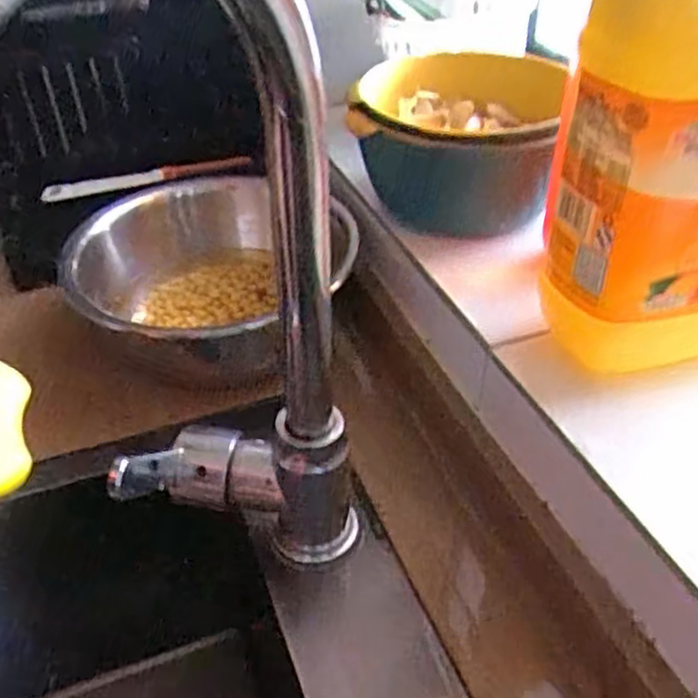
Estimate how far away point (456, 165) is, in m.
0.438
